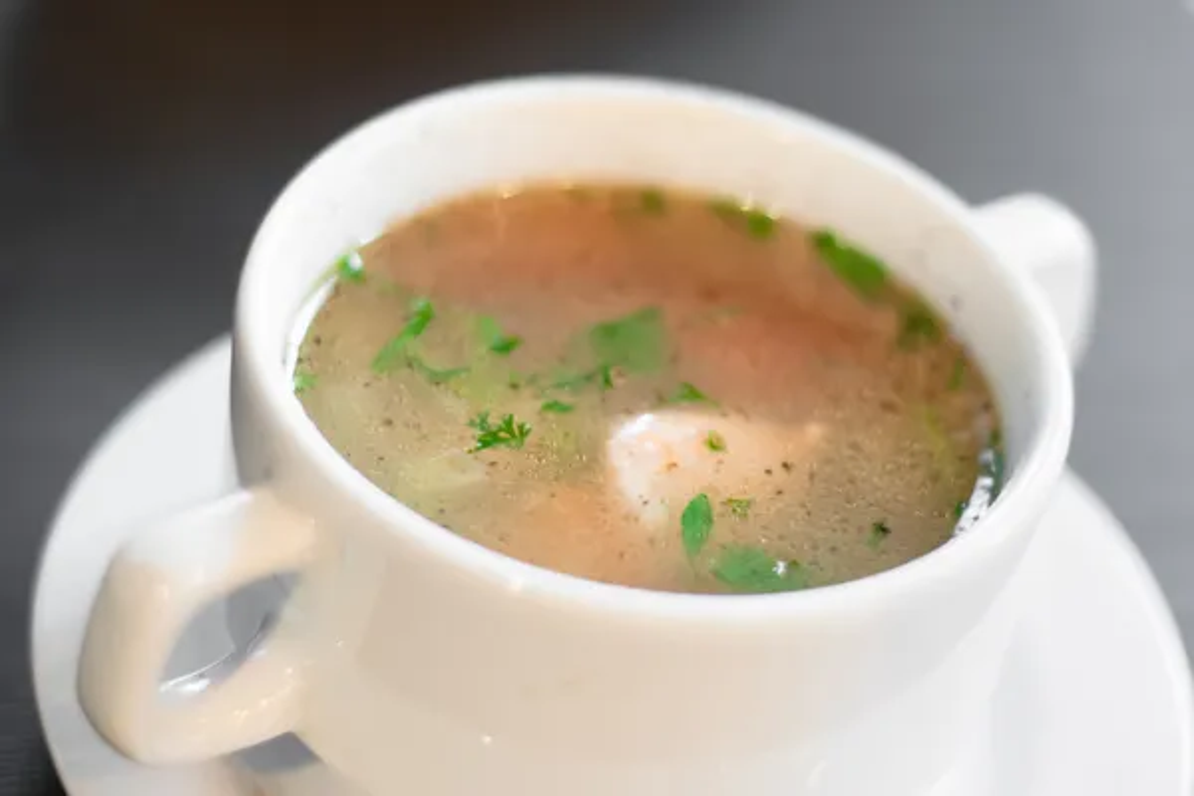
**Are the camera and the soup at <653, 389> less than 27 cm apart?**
no

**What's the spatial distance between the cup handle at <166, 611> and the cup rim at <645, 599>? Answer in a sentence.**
The actual distance between the cup handle at <166, 611> and the cup rim at <645, 599> is close to 5.5 cm.

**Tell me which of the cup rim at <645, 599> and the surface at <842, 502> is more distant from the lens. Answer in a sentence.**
Of the two, the cup rim at <645, 599> and the surface at <842, 502>, the farther is the surface at <842, 502>.

